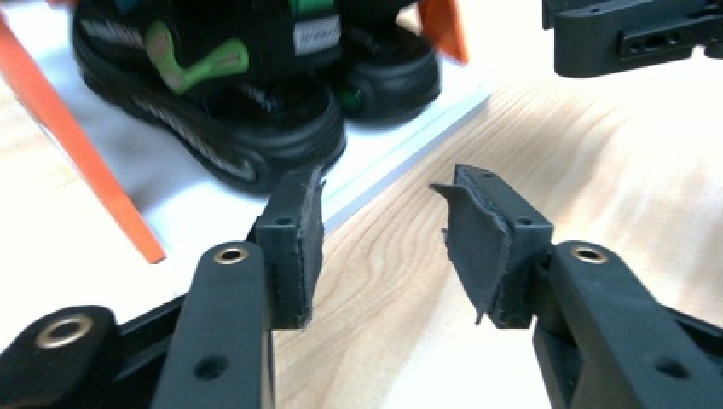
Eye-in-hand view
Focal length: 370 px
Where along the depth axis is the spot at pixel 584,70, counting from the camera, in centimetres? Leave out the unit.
13.2
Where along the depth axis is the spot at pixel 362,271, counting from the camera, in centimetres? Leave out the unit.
17.4
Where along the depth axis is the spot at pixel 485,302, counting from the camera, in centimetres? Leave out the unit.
8.8
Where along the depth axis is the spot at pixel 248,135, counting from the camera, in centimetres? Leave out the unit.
16.3
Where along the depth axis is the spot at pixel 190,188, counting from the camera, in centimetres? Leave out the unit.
17.7
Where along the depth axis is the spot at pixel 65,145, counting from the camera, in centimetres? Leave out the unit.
12.6
